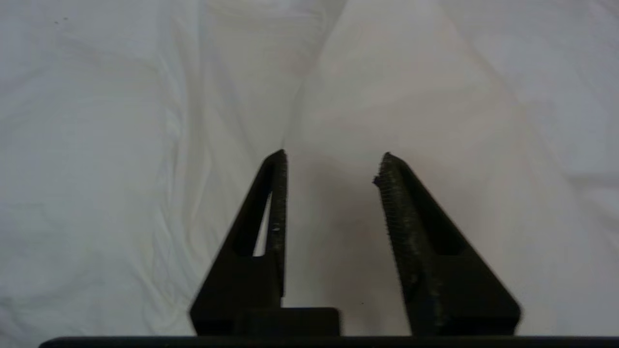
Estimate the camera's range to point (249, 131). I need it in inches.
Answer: 12.9 in
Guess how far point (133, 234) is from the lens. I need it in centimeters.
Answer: 28.6 cm
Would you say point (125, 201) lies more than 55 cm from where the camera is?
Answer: no
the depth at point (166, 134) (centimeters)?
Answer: 31.9 cm
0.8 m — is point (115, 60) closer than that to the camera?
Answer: yes
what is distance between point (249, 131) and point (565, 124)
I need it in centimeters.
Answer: 29.4 cm
